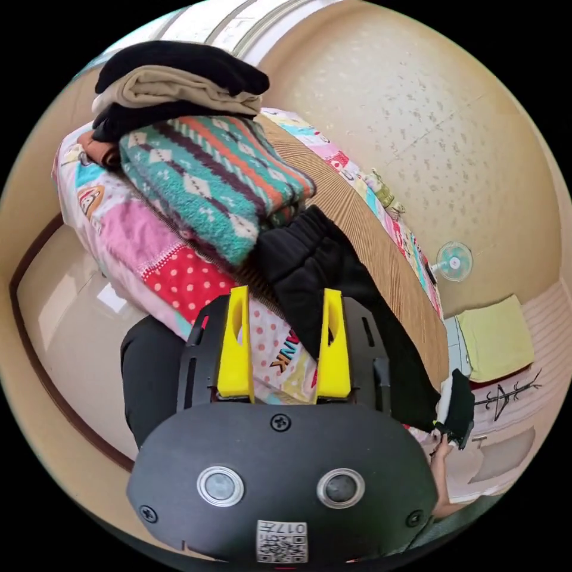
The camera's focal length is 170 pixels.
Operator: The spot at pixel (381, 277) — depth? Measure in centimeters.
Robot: 66.6 centimeters
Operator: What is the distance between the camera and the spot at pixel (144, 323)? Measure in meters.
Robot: 0.218 meters
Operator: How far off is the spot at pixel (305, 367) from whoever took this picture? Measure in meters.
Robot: 0.302 meters
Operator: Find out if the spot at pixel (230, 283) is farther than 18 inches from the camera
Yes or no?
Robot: No
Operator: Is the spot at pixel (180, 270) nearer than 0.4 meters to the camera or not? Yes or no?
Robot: Yes
